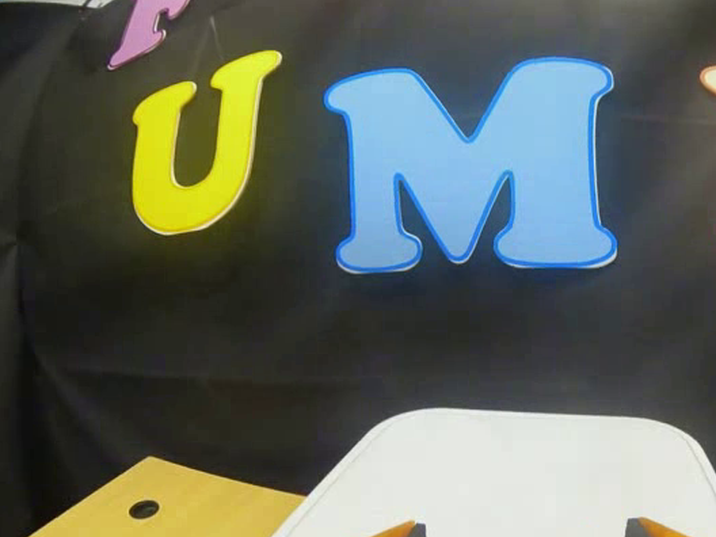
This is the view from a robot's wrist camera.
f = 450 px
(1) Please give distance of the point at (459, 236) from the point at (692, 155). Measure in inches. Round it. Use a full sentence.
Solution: A straight line from the point at (459, 236) to the point at (692, 155) would be 11 in long.
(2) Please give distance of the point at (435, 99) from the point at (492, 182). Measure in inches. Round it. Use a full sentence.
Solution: A straight line from the point at (435, 99) to the point at (492, 182) would be 5 in long.
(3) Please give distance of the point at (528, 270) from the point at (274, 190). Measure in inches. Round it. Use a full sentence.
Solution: A straight line from the point at (528, 270) to the point at (274, 190) would be 13 in long.
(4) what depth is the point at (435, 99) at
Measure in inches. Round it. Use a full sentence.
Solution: The camera sees the point at (435, 99) at a depth of 19 in.
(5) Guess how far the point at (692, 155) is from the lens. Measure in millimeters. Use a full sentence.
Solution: From the viewpoint of this photo, the point at (692, 155) is 363 mm away.
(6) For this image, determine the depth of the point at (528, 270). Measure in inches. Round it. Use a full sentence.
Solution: From the lens, the point at (528, 270) is about 18 in away.
